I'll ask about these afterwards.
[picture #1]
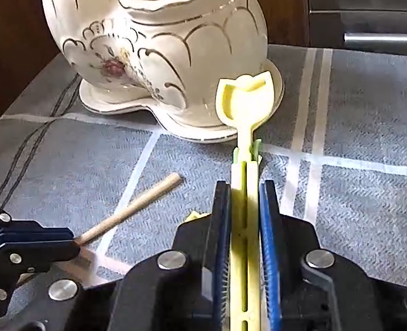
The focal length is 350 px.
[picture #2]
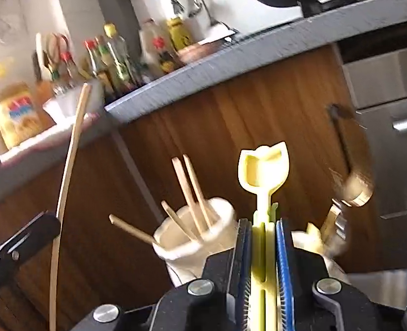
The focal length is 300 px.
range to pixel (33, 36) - 39.4 in
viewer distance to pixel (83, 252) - 20.5 in
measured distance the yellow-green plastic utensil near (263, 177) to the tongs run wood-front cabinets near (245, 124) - 14.7 in
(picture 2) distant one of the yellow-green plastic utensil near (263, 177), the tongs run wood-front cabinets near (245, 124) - the tongs run wood-front cabinets
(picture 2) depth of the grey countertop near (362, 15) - 13.1 in
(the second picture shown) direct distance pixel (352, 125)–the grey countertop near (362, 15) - 7.0 in
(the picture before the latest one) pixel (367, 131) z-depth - 9.1 in
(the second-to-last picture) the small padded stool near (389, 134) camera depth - 8.8 in
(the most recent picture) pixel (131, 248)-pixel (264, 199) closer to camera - pixel (264, 199)
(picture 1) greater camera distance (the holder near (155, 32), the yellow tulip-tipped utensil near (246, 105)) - the holder
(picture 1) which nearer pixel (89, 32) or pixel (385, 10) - pixel (89, 32)
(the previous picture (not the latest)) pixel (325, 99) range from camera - 10.1 in
